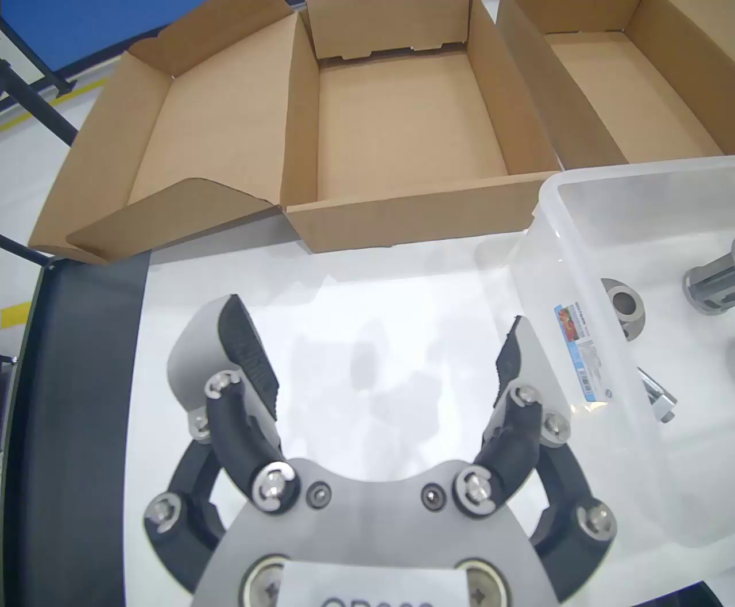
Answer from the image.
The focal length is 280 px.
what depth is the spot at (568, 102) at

24 cm

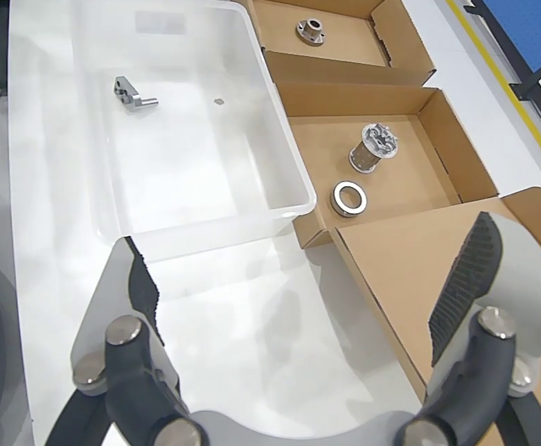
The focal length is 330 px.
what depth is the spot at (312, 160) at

48 cm

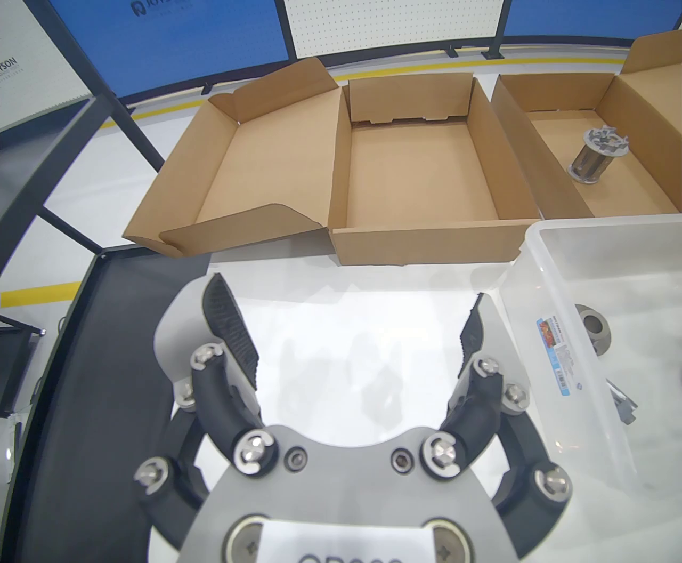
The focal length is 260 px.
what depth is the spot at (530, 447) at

7 cm

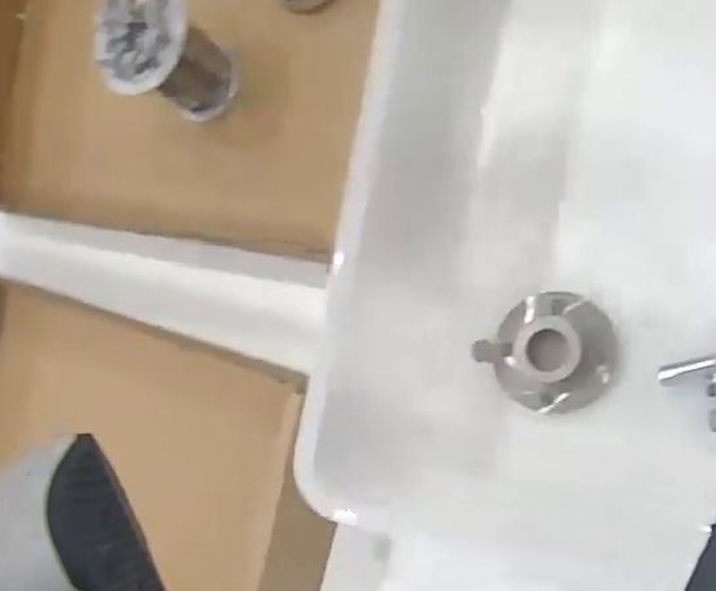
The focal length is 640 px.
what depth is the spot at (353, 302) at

25 cm

